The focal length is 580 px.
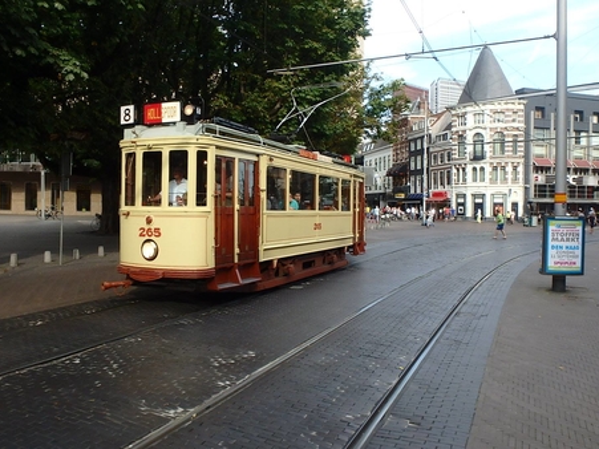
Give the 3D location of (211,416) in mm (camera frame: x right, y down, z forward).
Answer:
(-736, 1610, 4854)

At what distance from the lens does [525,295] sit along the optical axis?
1174 cm

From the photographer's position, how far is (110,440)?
431 centimetres

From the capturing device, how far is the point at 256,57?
774 inches

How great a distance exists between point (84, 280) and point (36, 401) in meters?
8.08

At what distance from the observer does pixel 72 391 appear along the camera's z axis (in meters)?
5.42

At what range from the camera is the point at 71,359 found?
652 centimetres

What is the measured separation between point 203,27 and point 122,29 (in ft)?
16.2

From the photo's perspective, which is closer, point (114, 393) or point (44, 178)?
point (114, 393)

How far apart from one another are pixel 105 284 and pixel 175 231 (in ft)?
4.85

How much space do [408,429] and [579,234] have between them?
353 inches

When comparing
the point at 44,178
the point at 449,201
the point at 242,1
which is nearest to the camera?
the point at 242,1

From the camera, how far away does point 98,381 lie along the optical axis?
18.7ft

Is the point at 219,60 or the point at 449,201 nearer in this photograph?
the point at 219,60

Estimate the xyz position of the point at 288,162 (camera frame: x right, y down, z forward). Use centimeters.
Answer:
(-22, -128, 1202)

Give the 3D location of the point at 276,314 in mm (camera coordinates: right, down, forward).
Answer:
(-366, 1450, 9365)

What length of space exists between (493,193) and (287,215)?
61162 mm

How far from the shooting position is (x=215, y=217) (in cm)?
961

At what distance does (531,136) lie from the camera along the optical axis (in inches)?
2644

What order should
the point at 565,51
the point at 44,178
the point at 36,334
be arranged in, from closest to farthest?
the point at 36,334 < the point at 565,51 < the point at 44,178

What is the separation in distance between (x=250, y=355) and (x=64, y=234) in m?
24.4

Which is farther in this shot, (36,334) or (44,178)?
(44,178)

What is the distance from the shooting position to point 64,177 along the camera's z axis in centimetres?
1580
